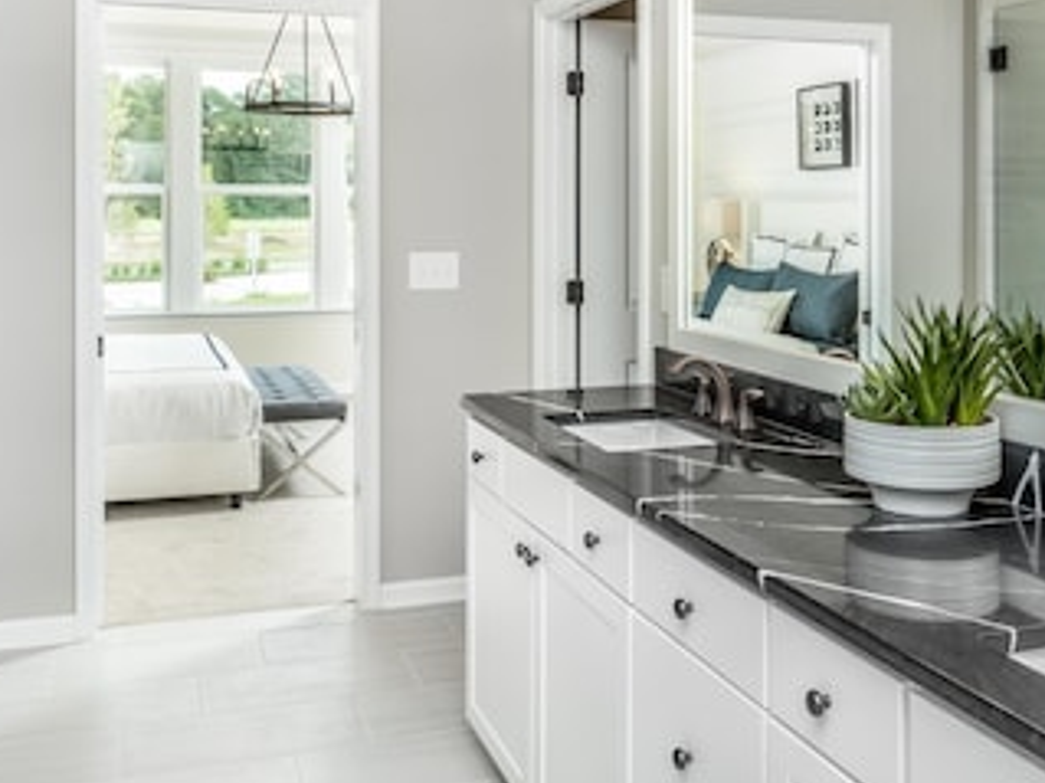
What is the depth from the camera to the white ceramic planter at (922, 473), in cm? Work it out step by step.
Opposite edges: (843, 465), (1002, 470)
Real size parallel to the image plane ~ 24.9 cm
Apparent size = sqrt((1002 - 843)**2 + (470 - 465)**2) = 159 px
Focal length ~ 1230 px
Distance = focal length * real size / apparent size = 1230 * 24.9 / 159 = 192.6 cm
